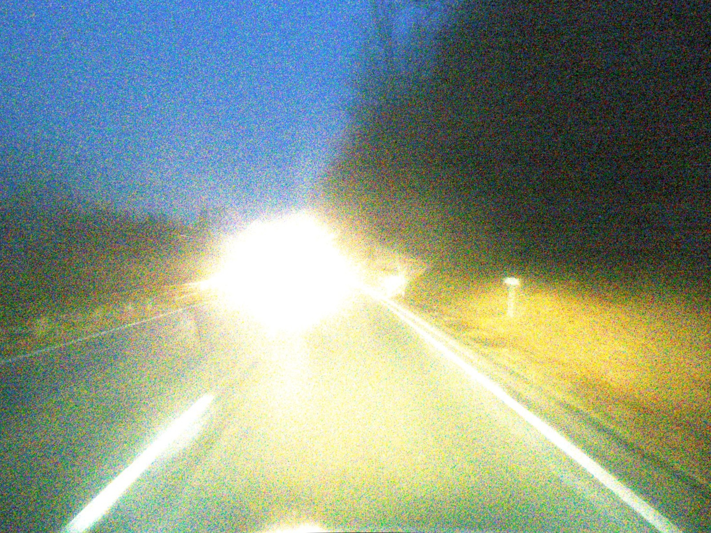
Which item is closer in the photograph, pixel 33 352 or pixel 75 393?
pixel 75 393

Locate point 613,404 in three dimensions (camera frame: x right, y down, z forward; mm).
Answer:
(2728, 1394, 7574)

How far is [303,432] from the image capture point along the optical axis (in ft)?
21.5

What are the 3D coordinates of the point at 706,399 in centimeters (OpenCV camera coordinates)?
(351, 127, 713)

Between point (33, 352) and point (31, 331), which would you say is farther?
point (31, 331)

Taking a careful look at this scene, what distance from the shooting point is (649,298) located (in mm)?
11151

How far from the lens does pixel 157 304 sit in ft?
76.7

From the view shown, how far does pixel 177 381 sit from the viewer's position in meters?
9.31

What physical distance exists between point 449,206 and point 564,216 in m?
25.4

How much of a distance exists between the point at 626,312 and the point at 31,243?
150ft

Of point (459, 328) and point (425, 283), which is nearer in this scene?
point (459, 328)

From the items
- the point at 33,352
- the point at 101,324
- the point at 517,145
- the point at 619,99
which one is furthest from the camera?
the point at 517,145

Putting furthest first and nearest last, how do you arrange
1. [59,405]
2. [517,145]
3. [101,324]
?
[517,145] → [101,324] → [59,405]

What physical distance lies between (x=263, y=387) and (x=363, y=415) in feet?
6.61

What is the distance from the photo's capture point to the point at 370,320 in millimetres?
19348

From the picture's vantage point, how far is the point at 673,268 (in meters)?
11.8

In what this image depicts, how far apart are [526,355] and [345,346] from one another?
352 centimetres

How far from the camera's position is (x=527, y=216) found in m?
25.6

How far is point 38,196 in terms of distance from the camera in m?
47.6

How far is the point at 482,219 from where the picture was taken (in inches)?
1409

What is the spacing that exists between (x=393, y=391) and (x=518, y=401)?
150 centimetres

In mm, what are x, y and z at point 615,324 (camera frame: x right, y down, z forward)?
(4014, 856, 11036)

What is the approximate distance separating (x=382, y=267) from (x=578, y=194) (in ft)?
53.4
